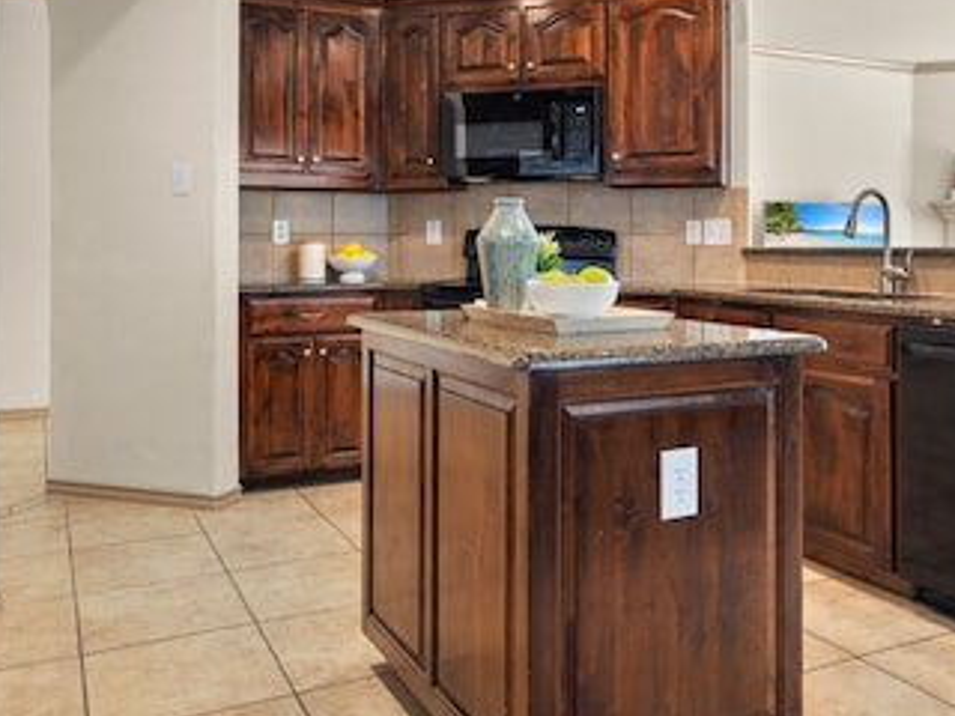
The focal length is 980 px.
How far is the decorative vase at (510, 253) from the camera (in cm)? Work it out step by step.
Endpoints: (508, 196), (508, 312)
Real span ≈ 26.5 cm
Span in pixels = 312 − 196 = 116 px
Distance = focal length × real span ÷ span in pixels = 980 × 26.5 ÷ 116 = 223.9 cm
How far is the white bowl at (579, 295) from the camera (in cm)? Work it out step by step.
Endpoints: (527, 295), (617, 299)
Real span ≈ 18.8 cm
Span in pixels = √((617 − 527)² + (299 − 295)²) = 90 px
Distance = focal length × real span ÷ span in pixels = 980 × 18.8 ÷ 90 = 204.7 cm
